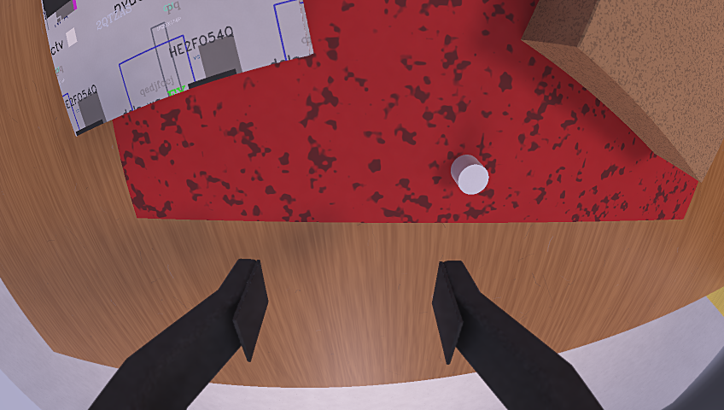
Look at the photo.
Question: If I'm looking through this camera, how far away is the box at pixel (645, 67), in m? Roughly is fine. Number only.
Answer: 0.10

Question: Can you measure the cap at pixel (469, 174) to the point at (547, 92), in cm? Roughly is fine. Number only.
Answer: 6

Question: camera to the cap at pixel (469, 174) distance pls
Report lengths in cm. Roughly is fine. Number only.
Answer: 16

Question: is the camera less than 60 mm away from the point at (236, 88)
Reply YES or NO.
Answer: NO

